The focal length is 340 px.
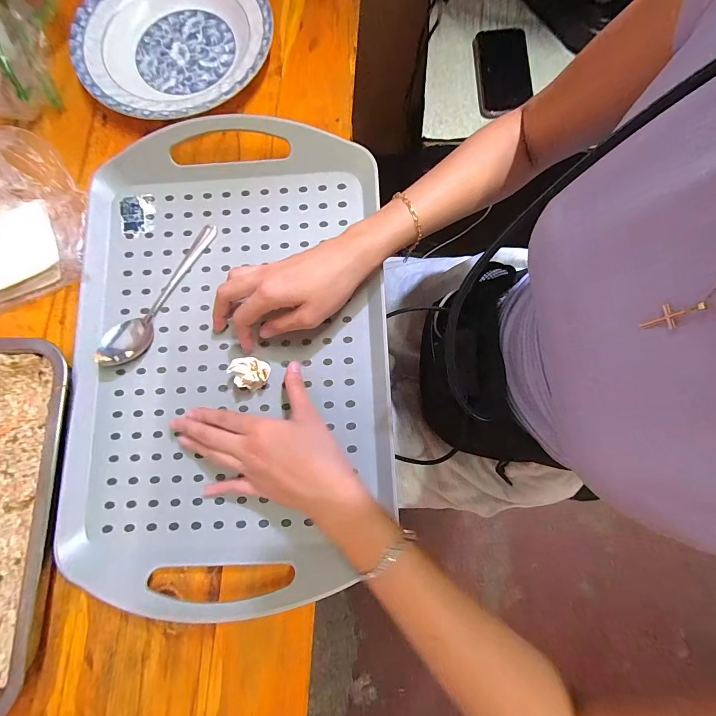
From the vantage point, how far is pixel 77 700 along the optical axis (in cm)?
29.8

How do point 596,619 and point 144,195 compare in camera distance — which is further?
point 596,619

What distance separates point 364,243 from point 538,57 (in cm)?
53.4

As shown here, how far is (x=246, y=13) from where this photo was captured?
15.77 inches

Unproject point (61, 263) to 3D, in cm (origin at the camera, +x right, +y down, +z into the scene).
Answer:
(-30.0, -9.5, 34.9)

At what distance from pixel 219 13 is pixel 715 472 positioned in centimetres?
62.4

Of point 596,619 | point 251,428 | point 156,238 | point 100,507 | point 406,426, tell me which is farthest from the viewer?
point 596,619

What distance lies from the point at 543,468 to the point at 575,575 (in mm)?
891

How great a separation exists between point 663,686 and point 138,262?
1.368 m

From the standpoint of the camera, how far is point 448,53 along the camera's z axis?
563 mm

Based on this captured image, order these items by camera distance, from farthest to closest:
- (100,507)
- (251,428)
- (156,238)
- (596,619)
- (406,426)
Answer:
(596,619) → (406,426) → (156,238) → (100,507) → (251,428)

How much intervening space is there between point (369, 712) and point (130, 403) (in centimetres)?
114.2

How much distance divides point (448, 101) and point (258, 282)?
0.491m

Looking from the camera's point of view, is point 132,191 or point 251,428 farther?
point 132,191

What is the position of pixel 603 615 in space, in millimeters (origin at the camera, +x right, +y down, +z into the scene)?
(673, 708, 946)

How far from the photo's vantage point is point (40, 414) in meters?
0.324

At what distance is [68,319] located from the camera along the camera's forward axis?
357mm

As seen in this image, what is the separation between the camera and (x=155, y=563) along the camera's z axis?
0.302m

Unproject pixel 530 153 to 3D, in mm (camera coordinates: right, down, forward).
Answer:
(159, -188, 317)

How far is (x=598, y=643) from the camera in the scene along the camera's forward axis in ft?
2.965

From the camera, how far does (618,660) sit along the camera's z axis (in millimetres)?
869

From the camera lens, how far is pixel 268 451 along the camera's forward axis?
27.4cm

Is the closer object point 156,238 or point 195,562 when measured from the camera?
point 195,562
